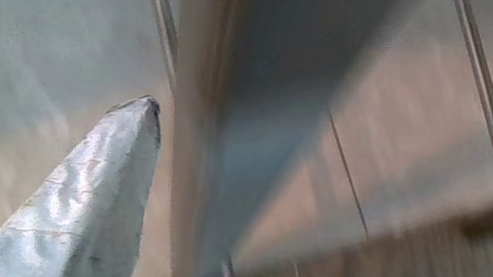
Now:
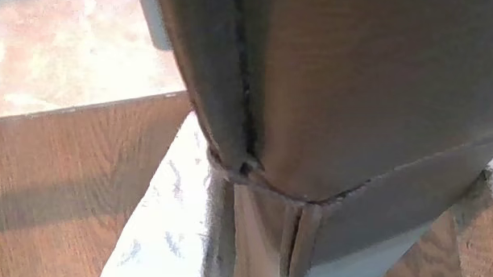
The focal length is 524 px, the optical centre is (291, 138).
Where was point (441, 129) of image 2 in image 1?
moved
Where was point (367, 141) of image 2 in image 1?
moved
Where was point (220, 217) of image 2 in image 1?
on the gripper
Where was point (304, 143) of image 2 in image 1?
moved
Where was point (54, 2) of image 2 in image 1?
out of view
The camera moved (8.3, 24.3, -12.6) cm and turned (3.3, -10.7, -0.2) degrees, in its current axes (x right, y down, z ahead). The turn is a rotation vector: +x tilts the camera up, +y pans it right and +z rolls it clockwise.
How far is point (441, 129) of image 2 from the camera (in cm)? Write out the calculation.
In image 1: it moved, so can't triangulate
Estimated depth ≈ 7.0 cm
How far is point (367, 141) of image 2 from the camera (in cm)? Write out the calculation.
In image 1: it moved, so can't triangulate
Estimated depth ≈ 7.0 cm
